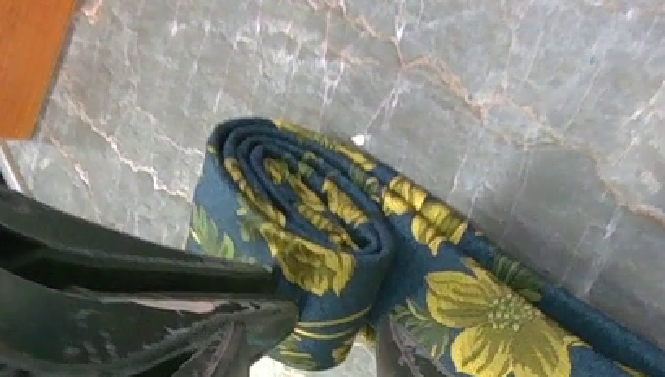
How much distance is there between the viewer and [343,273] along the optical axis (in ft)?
0.587

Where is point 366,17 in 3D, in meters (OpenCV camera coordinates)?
(0.010, -0.051, 0.217)

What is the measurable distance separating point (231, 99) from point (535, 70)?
0.117m

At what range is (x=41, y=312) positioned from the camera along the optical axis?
105mm

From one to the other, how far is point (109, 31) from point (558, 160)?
21.9cm

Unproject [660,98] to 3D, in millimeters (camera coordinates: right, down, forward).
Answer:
(72, -20, 159)

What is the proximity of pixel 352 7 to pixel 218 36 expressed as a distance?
6.5cm

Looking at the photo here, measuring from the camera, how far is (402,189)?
200 millimetres

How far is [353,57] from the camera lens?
0.721ft

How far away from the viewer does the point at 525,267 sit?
0.577 feet

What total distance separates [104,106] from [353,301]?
18.5 centimetres

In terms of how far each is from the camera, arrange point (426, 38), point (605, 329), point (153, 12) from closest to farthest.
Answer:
1. point (605, 329)
2. point (426, 38)
3. point (153, 12)

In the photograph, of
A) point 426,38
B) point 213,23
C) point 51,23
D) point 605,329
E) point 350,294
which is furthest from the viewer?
point 51,23

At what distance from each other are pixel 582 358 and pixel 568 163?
47mm

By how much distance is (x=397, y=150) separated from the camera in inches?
8.15

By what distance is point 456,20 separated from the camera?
196 millimetres

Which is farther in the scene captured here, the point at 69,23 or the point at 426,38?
the point at 69,23

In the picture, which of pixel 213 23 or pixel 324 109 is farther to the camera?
pixel 213 23

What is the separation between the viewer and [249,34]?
25.3cm

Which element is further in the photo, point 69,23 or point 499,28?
point 69,23

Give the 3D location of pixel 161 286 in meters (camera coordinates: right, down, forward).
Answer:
(-0.036, 0.021, 0.146)

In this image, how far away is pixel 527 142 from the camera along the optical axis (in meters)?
0.180

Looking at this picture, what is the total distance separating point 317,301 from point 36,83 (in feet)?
0.776
